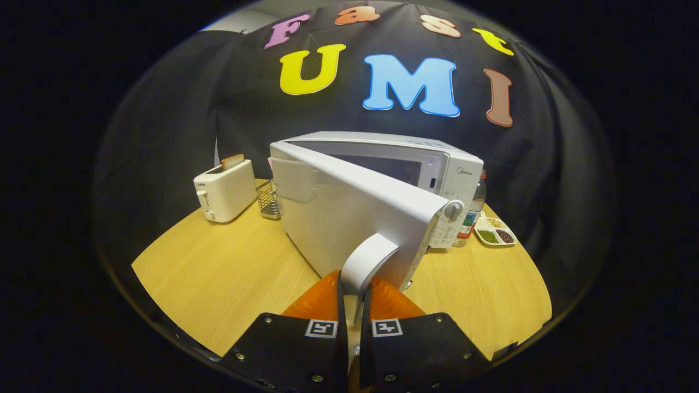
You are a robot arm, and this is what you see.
Please report the distance between the lens and pixel (440, 94).
Answer:
0.459 m.
What's the depth to pixel (261, 285)?
Answer:
0.270 m.
Which is closer: pixel (462, 265), pixel (214, 243)?
Answer:
Pixel (462, 265).
Now determine: pixel (220, 174) or pixel (418, 83), which is farther from the camera?
Answer:
Pixel (418, 83).
Let me check the distance from pixel (491, 229) to pixel (261, 285).
Answer:
0.599 m.
Estimate the real-world distance between pixel (214, 243) and pixel (220, 174).
Answer:
0.220 m.
Give the 3D distance separating pixel (440, 94) and pixel (462, 265).
Answer:
0.611 m.
